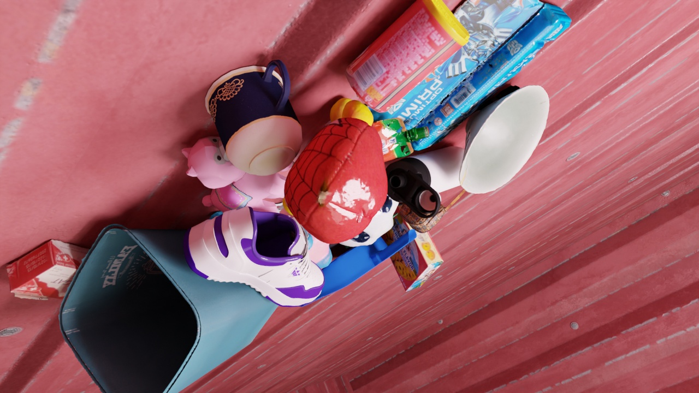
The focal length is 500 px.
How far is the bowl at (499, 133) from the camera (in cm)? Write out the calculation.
Endpoints: (542, 87), (466, 191)
Actual size ≈ 18.7 cm
Size in pixels = √((542 - 466)² + (191 - 87)²) = 129 px
Depth = focal length · actual size / size in pixels = 500 · 18.7 / 129 = 72.5 cm
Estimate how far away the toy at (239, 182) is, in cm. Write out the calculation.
Endpoints: (181, 151), (285, 183)
Actual size ≈ 13.3 cm
Size in pixels = √((285 - 181)² + (183 - 151)²) = 109 px
Depth = focal length · actual size / size in pixels = 500 · 13.3 / 109 = 61.0 cm
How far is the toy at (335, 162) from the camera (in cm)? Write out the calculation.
Endpoints: (373, 117), (299, 224)
Actual size ≈ 14.1 cm
Size in pixels = √((373 - 299)² + (224 - 117)²) = 130 px
Depth = focal length · actual size / size in pixels = 500 · 14.1 / 130 = 54.2 cm
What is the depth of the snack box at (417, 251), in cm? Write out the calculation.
Endpoints: (395, 214), (426, 280)
Actual size ≈ 15.2 cm
Size in pixels = √((426 - 395)² + (280 - 214)²) = 73 px
Depth = focal length · actual size / size in pixels = 500 · 15.2 / 73 = 104.1 cm
